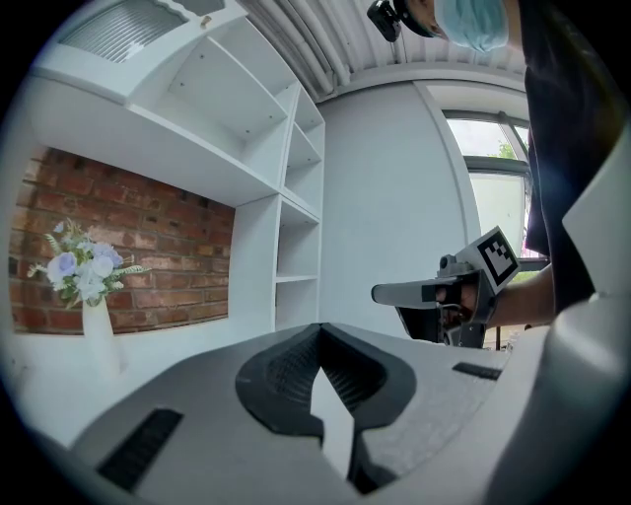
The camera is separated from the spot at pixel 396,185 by 83 cm.
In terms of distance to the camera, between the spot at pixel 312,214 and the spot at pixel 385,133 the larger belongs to the spot at pixel 385,133.
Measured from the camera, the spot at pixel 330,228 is 100 cm away.
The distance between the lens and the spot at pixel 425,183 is 75 cm.
